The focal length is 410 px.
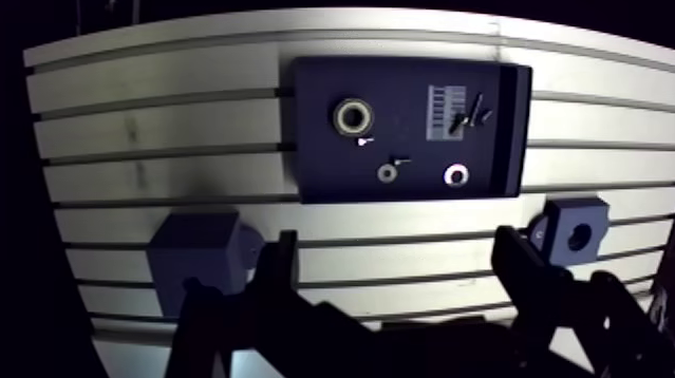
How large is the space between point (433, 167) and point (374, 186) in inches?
2.30

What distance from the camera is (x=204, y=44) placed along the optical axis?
1.080 ft

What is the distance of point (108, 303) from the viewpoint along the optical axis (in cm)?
41.6

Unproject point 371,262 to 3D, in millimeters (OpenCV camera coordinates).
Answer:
(35, 76, 414)

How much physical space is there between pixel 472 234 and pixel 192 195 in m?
0.291

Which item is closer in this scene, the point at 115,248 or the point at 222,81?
the point at 222,81

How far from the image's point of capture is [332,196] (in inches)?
14.57

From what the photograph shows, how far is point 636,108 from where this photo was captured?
0.373m

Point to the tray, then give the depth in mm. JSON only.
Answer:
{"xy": [409, 77], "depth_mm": 341}

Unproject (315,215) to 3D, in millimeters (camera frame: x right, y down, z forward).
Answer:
(-21, 26, 390)

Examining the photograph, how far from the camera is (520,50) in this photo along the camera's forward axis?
1.123 feet

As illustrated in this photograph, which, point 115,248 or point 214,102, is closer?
point 214,102

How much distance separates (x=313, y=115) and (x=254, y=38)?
0.284ft

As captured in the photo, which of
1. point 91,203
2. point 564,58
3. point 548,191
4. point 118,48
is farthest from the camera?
point 548,191

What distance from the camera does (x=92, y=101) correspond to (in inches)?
13.06

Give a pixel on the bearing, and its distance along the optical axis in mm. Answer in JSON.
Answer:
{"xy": [352, 117], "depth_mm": 349}

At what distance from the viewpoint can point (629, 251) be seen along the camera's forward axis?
44.8 cm

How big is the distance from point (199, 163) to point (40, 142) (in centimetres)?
18.5

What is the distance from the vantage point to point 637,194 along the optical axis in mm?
410
